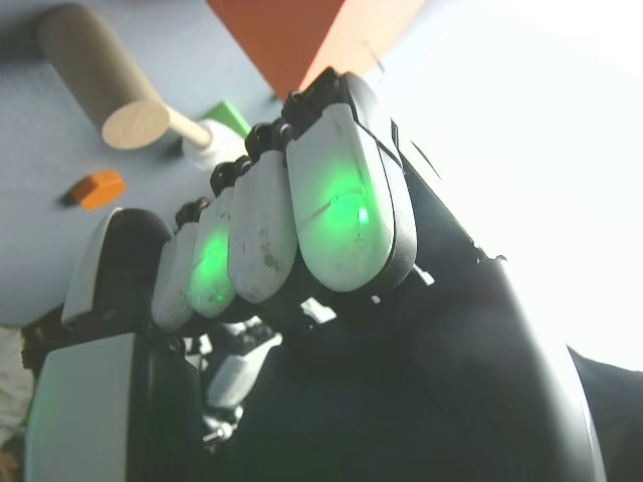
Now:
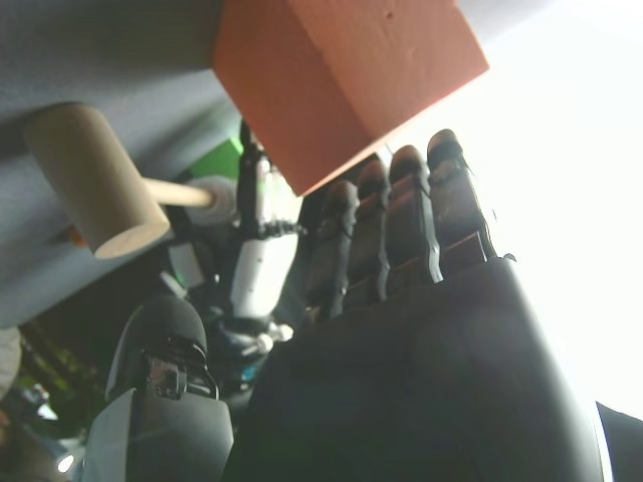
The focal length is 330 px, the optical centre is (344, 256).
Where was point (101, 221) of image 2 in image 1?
[106, 96]
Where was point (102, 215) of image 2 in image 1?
[107, 91]
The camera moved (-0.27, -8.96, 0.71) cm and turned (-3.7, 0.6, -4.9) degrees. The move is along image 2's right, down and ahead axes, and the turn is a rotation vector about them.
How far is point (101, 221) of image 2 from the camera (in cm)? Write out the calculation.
Match in image 1: (106, 96)
Lens distortion: small
With the camera's turn undone = (106, 96) rotated by (3.7, -0.6, 4.9) degrees = (108, 46)
Parallax in y = 46 - 221 = -175 px
Pixels from centre = 46 - 256 = -210 px
Depth = (focal length * move down - pixels from centre * move ahead) / parallax = (330 * (-8.96) - (-210) * 0.71) / (-175) = (-2956.8 - (-149.1)) / (-175) = -2807.7 / (-175) = 16.0 cm
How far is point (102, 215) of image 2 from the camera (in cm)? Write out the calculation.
Match in image 1: (107, 91)
Lens distortion: small
With the camera's turn undone = (107, 91) rotated by (3.7, -0.6, 4.9) degrees = (109, 41)
Parallax in y = 41 - 215 = -174 px
Pixels from centre = 41 - 256 = -215 px
Depth = (focal length * move down - pixels from centre * move ahead) / parallax = (330 * (-8.96) - (-215) * 0.71) / (-174) = (-2956.8 - (-152.65)) / (-174) = -2804.15 / (-174) = 16.1 cm
